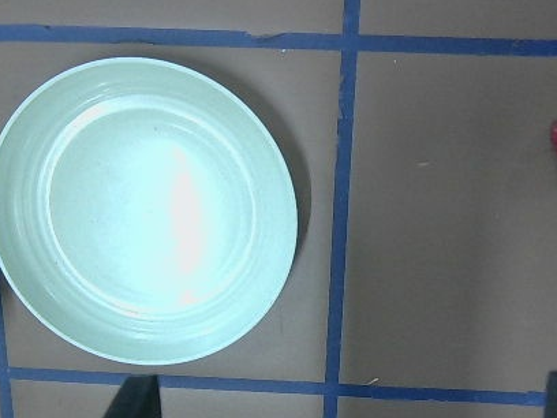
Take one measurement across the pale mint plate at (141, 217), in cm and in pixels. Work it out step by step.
Real size: about 19.4 cm
Opposite edges: (140, 59), (140, 362)
Apparent size = 362 - 59 = 303 px
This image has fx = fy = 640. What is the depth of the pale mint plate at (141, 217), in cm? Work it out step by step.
Depth = focal length * real size / apparent size = 640 * 19.4 / 303 = 41.0 cm
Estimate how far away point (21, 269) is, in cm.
41.2
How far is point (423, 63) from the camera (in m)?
0.389
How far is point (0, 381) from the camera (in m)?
0.461
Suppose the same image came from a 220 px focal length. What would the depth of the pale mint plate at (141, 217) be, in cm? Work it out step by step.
Depth = focal length * real size / apparent size = 220 * 19.4 / 303 = 14.1 cm
